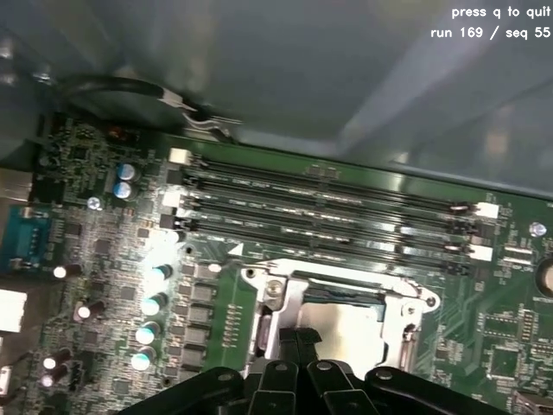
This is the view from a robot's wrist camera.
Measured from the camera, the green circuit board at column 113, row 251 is 6.7 inches away.
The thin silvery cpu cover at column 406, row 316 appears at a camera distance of 6.7 inches.
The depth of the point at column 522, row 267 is 7.1 inches.
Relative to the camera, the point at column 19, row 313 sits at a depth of 5.5 inches.
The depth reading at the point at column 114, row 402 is 6.6 inches.
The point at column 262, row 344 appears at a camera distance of 6.6 inches.
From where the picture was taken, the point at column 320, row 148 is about 6.7 inches away.
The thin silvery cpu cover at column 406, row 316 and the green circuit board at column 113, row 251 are 5.9 inches apart.
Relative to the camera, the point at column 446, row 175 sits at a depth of 6.8 inches.
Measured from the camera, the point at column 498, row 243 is 7.1 inches away.
